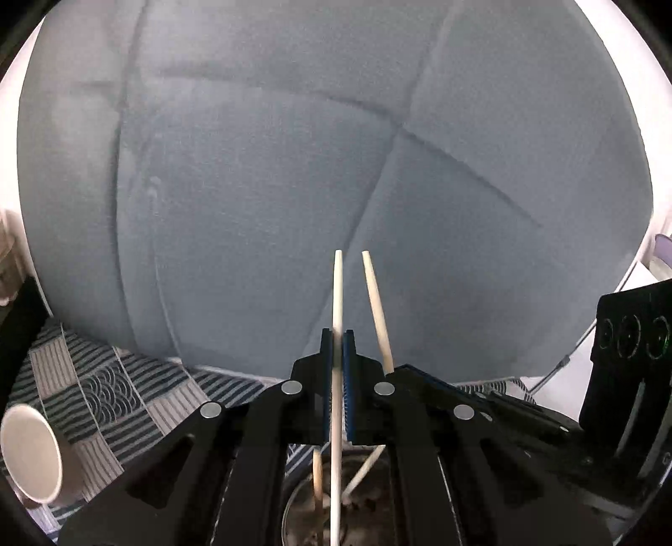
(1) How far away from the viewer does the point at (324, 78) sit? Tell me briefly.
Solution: The point at (324, 78) is at a depth of 0.125 m.
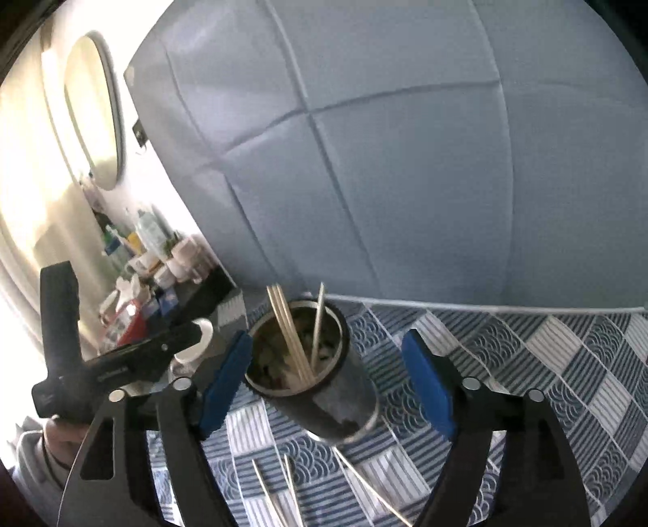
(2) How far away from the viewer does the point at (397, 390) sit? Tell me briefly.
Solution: The point at (397, 390) is at a depth of 0.292 m.
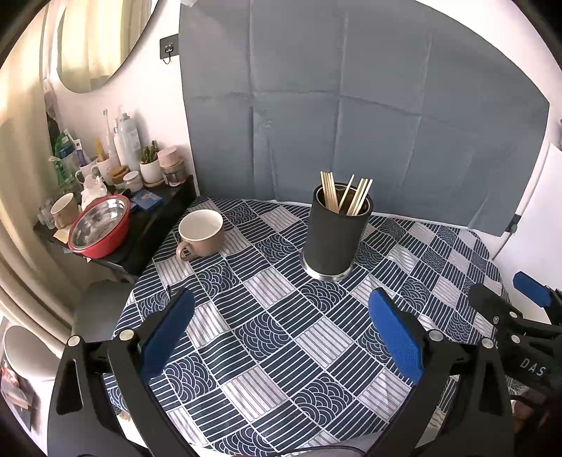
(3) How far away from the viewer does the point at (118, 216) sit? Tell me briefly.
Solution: The point at (118, 216) is at a depth of 0.387 m.
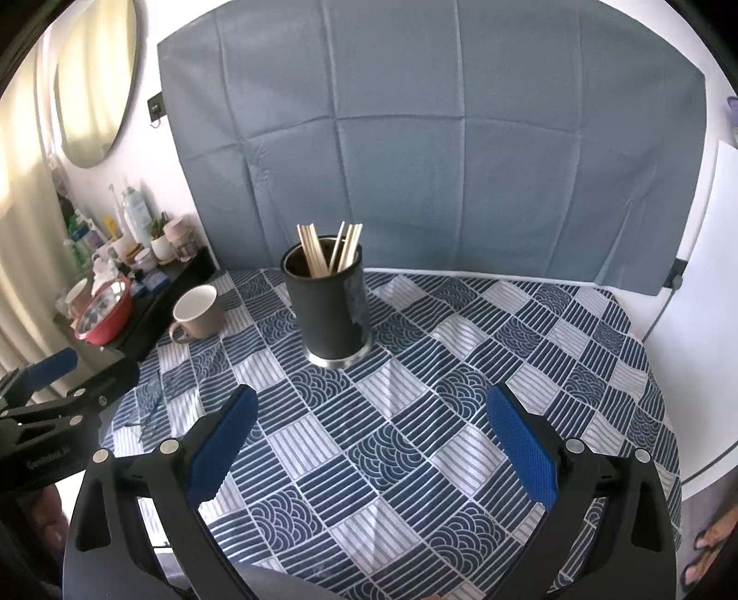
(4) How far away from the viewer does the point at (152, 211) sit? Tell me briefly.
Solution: The point at (152, 211) is at a depth of 0.576 m.
